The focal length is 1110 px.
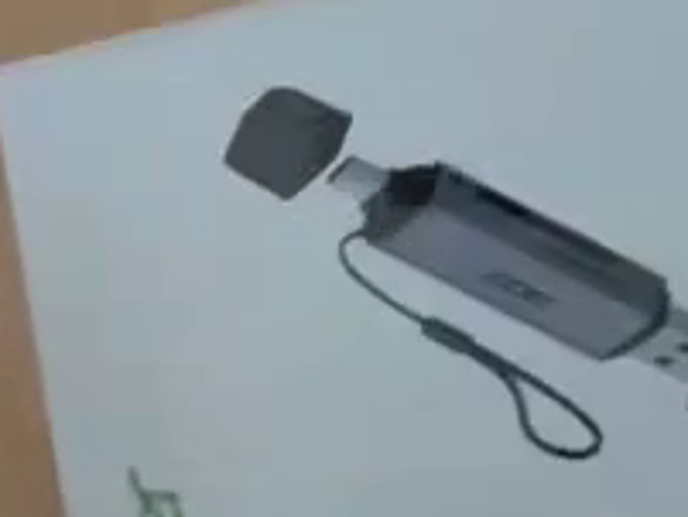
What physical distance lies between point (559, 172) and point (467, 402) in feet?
0.10

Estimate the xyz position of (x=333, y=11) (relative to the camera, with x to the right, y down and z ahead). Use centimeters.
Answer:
(-0.1, -3.1, 14.7)

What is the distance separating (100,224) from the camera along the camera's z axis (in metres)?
0.14

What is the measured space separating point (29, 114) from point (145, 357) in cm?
3.5

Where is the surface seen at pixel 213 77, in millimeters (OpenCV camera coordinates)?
(-15, -22, 144)

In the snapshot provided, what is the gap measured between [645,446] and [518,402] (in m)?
0.01

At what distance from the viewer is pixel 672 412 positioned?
121 mm

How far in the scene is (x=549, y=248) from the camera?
0.13 m

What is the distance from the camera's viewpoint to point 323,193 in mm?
136

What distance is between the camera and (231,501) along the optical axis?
0.12 m

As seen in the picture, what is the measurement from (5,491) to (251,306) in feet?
0.14

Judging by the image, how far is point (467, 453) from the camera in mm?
122

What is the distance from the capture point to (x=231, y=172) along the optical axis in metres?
0.14

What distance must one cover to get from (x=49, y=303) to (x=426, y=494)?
50mm

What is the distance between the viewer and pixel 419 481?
0.12m

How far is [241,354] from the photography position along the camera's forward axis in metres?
0.13

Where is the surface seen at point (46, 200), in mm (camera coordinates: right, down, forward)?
(-35, -6, 140)
